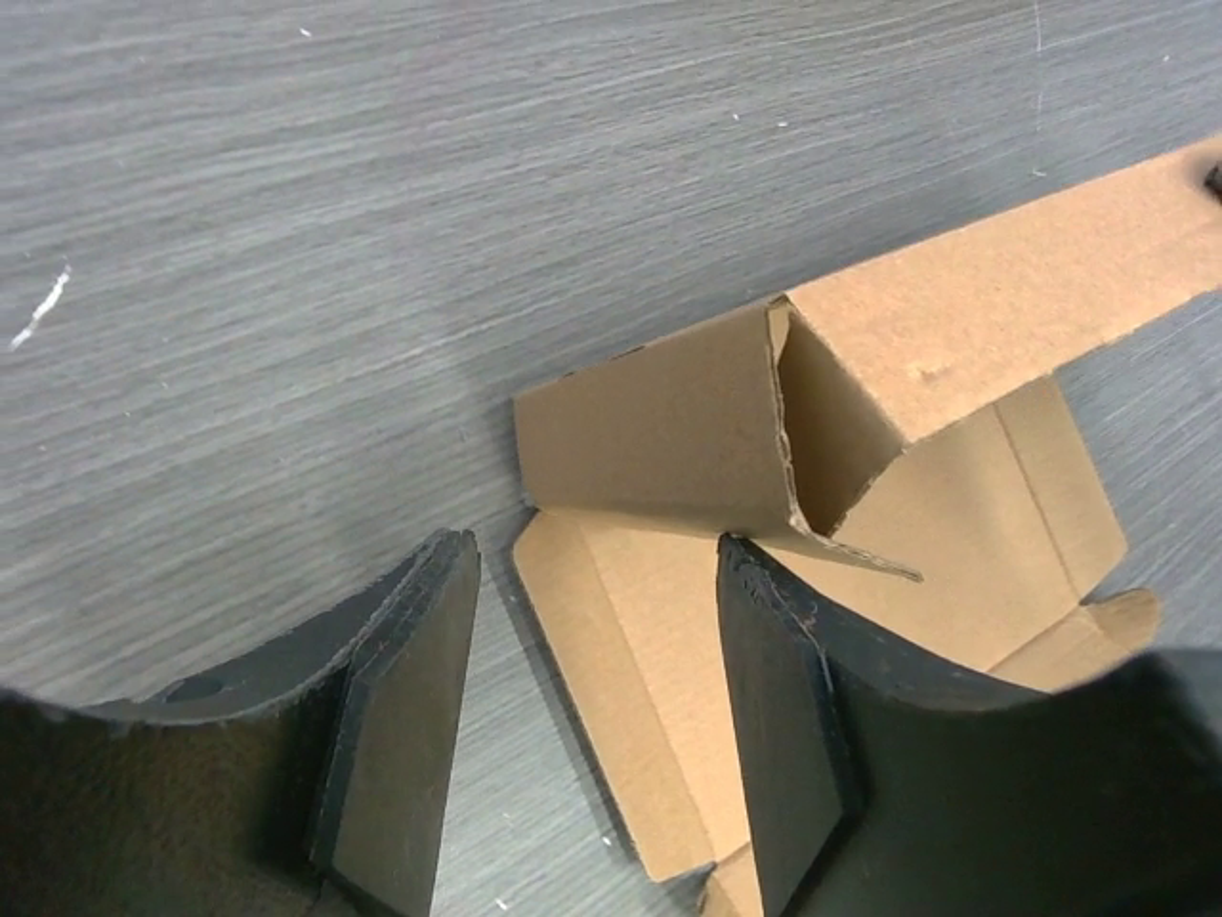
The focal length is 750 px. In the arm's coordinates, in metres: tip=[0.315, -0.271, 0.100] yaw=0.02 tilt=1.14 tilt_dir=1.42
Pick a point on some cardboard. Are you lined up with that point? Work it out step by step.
Cardboard: pixel (867, 421)
Where the gripper would land if it went straight down: (501, 582)
Offset right in the image ≈ 0.020 m
Offset up in the image ≈ 0.014 m
Image right, in the arm's axes = (cos(yaw), sin(yaw)) = (cos(0.02), sin(0.02)) = (1.000, 0.020)
Image up, in the arm's axes = (-sin(yaw), cos(yaw)) = (-0.020, 1.000)
Move = offset right × image right + offset up × image up = 0.020 × (1.000, 0.020) + 0.014 × (-0.020, 1.000) = (0.020, 0.014) m
Goal = tip + move = (0.315, -0.271) + (0.020, 0.014) = (0.335, -0.257) m
Length of the move = √(0.020² + 0.014²) = 0.024 m
Lined up (within 0.02 m)? 0.024 ≥ 0.02, so no
